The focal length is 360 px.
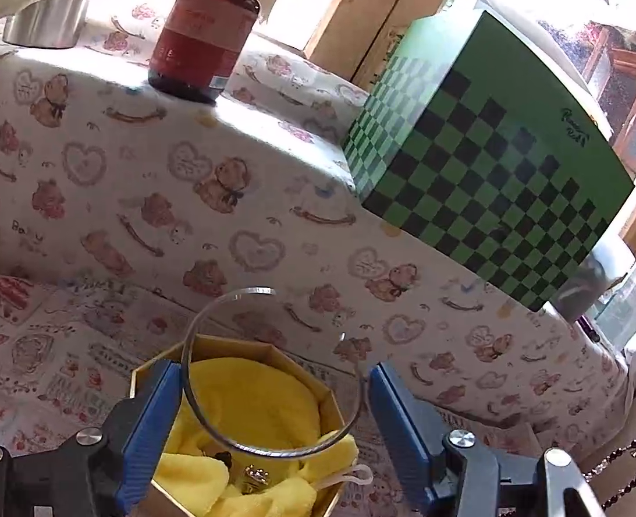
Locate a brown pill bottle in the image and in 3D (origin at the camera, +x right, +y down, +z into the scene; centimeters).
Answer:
(210, 27), at (-6.0, -14.1, 17.7)

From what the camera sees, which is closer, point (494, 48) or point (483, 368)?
point (494, 48)

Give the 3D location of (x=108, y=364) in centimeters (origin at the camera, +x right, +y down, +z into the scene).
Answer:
(-12.7, 6.5, 18.4)

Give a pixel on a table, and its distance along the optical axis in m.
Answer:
(1, 363), 0.145 m

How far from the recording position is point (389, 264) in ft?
0.793

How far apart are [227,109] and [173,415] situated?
0.635ft

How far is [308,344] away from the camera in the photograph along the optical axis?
28.3 cm

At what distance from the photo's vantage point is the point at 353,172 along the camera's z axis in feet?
0.779

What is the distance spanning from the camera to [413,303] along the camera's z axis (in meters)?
0.264

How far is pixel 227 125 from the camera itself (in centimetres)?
19.5

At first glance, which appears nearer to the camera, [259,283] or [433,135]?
[433,135]

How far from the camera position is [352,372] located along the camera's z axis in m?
0.304

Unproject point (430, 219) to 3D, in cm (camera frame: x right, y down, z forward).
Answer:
(6.5, -2.3, 20.0)

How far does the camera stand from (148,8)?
231 mm

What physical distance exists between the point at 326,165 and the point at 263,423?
16.6 centimetres

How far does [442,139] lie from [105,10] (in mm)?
297

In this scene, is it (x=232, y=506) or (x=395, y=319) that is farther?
(x=395, y=319)

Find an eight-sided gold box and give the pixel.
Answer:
[242, 444]

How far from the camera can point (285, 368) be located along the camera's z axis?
0.217 meters

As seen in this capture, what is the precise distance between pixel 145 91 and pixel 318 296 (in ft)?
0.595
